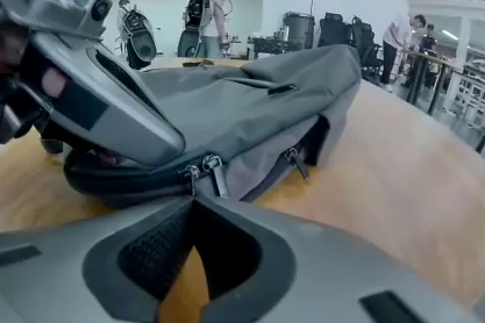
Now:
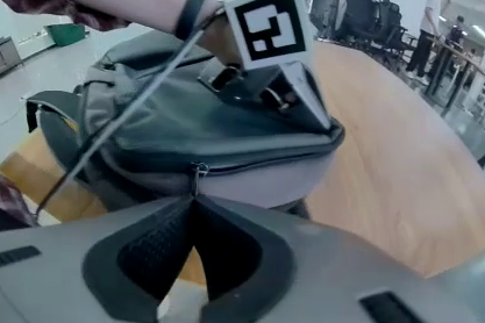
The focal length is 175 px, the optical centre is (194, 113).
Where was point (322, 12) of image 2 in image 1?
[299, 39]
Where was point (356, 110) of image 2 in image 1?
[356, 127]
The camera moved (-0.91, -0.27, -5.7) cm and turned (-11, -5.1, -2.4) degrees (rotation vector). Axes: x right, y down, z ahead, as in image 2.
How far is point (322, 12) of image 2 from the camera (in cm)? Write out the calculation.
Match in image 1: (299, 39)
Lens distortion: too large to triangulate
Depth ≈ 236.8 cm
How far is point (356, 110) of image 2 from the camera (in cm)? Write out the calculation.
Match in image 1: (356, 127)
Lens distortion: too large to triangulate
Depth ≈ 30.5 cm
